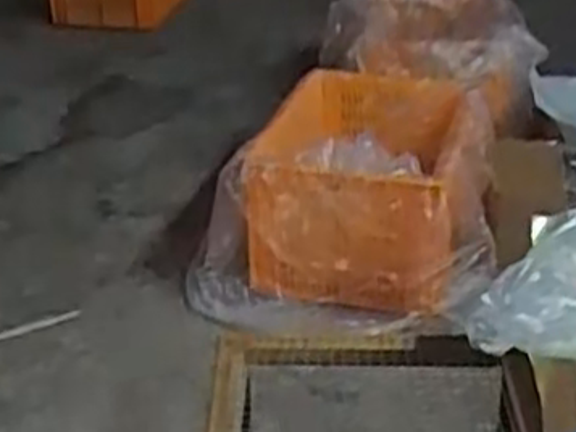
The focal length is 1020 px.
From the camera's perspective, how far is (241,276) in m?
1.764

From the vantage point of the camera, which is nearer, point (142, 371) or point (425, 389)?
point (425, 389)

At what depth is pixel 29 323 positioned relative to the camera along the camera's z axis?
1.812 metres

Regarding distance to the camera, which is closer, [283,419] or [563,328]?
[563,328]

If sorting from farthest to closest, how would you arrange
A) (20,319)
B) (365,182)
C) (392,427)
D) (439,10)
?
(439,10) → (20,319) → (365,182) → (392,427)

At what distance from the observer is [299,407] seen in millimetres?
1457

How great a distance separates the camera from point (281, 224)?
1698 millimetres

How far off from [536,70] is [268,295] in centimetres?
95.9

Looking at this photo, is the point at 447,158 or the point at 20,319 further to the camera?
the point at 20,319

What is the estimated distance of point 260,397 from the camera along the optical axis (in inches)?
57.29

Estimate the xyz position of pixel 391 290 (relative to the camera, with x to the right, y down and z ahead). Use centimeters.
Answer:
(17.1, 12.4, 169.1)

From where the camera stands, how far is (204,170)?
2298 millimetres

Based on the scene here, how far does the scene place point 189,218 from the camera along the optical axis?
1971 millimetres

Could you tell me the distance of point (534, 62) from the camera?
233.8cm

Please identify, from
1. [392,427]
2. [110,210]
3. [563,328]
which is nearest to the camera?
[563,328]

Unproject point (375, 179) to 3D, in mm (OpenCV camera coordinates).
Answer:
(138, -57, 1611)

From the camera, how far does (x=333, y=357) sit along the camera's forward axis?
3.619 feet

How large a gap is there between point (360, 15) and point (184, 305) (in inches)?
34.74

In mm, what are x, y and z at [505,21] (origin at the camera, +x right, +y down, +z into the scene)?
(506, -452, 2343)

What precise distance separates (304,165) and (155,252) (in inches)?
18.33

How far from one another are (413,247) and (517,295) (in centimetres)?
90.6

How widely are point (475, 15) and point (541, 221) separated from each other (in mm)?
1566

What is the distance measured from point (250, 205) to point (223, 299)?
19.9 cm
